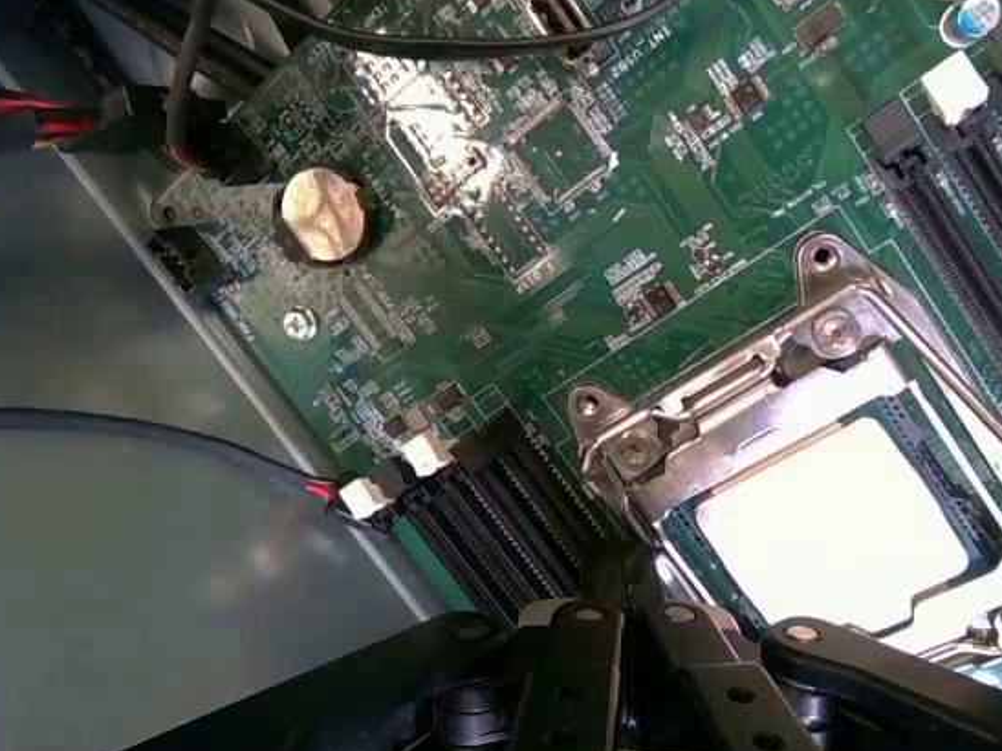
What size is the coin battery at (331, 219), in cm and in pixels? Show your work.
Real size ≈ 2.1 cm
Edge pixels: (296, 172), (357, 253)
Size in the image = √((357 - 296)² + (253 - 172)²) = 101 px
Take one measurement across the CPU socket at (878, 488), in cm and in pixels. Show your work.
Real size ≈ 6.1 cm
Edge pixels: (742, 592), (988, 406)
Size in the image = √((988 - 742)² + (592 - 406)²) = 308 px
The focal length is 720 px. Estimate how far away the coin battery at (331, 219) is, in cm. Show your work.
Distance from the camera = focal length × real size / size in the image = 720 × 2.1 / 101 = 15.0 cm
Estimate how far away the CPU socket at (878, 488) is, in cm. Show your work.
Distance from the camera = focal length × real size / size in the image = 720 × 6.1 / 308 = 14.3 cm
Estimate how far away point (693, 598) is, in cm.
15.9
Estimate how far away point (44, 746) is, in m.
0.103
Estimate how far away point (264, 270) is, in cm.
16.9
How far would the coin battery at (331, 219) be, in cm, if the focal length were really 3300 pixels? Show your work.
Distance from the camera = focal length × real size / size in the image = 3300 × 2.1 / 101 = 68.6 cm
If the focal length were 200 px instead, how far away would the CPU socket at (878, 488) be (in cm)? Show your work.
Distance from the camera = focal length × real size / size in the image = 200 × 6.1 / 308 = 4.0 cm
